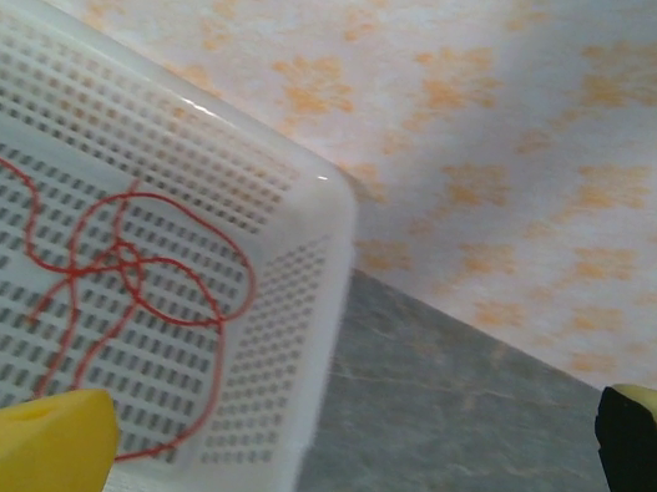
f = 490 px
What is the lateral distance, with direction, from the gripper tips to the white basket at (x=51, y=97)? 8.6 inches to the left
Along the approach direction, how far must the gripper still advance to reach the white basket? 11.1 inches
